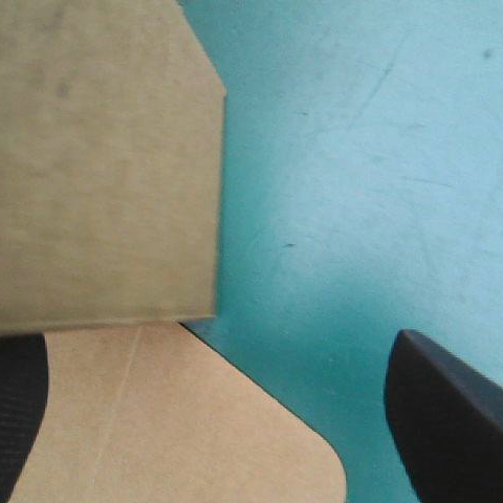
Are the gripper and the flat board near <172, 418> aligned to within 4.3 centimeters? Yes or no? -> No.
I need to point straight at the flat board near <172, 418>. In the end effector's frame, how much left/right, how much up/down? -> 1.8 centimeters to the left, 7.7 centimeters down.
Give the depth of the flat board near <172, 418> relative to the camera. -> 21.5 centimeters.
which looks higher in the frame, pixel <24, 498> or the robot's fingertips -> The robot's fingertips.
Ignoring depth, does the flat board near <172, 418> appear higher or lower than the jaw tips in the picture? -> Lower.
